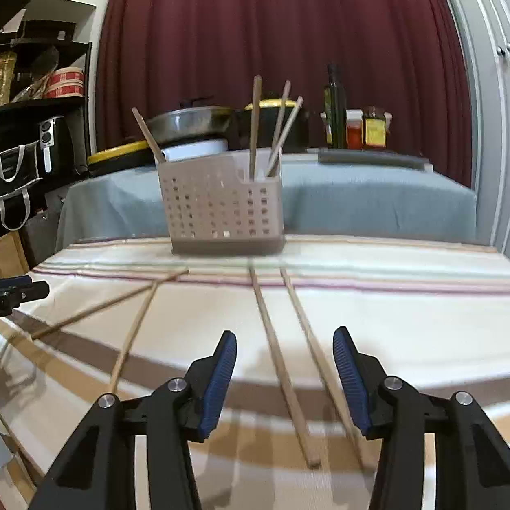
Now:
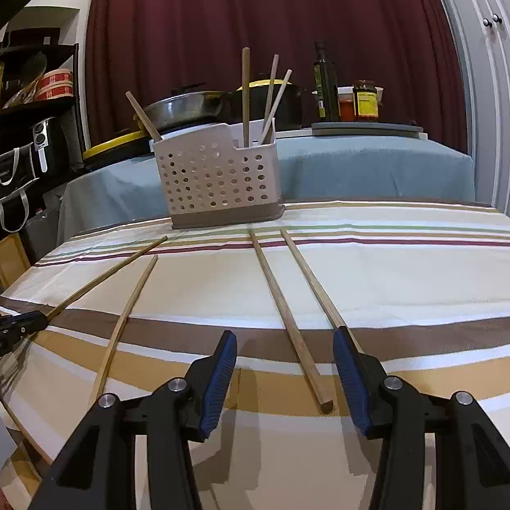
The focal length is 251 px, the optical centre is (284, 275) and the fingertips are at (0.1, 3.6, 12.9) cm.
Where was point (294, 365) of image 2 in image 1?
[285, 420]
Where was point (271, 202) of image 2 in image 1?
[273, 237]
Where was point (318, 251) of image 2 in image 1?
[317, 299]
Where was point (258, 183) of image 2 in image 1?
[261, 217]
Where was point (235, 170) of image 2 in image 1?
[238, 202]
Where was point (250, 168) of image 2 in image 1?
[253, 201]
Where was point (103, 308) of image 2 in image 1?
[103, 339]
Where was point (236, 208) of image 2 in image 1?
[238, 240]
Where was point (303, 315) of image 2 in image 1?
[298, 373]
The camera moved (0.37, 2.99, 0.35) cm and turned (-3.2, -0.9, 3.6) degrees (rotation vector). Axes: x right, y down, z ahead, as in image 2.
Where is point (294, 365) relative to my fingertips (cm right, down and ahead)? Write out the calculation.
Match in image 1: (285, 420)
Lens distortion: too large to triangulate
Depth ≈ 13.3 cm
Right of the camera ≈ 0.6 cm
Down from the camera ≈ 5.0 cm
From the fingertips = (right, down, depth) − fingertips = (0.6, 5.0, 13.3) − (0.1, 3.6, 12.9) = (0.5, 1.4, 0.4) cm
Would the fingertips close on that exact spot? maybe
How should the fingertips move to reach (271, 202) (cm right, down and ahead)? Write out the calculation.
Match in image 1: (273, 237)
Lens distortion: too large to triangulate
Depth ≈ 33.6 cm
Right of the camera ≈ -1.7 cm
Down from the camera ≈ -10.1 cm
From the fingertips = (right, down, depth) − fingertips = (-1.7, -10.1, 33.6) − (0.1, 3.6, 12.9) = (-1.8, -13.7, 20.7) cm
Would the fingertips close on that exact spot? no
